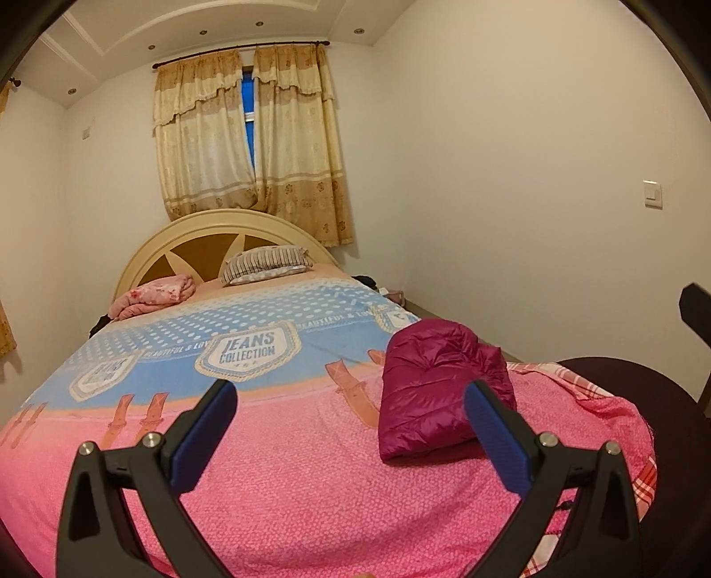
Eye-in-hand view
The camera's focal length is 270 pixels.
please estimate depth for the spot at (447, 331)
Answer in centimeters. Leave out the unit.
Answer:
50.0
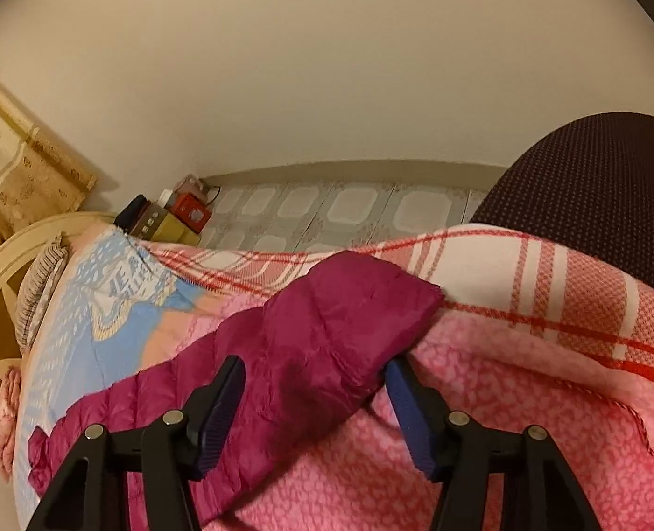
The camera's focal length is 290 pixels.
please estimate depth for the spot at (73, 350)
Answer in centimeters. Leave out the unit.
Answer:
41.4
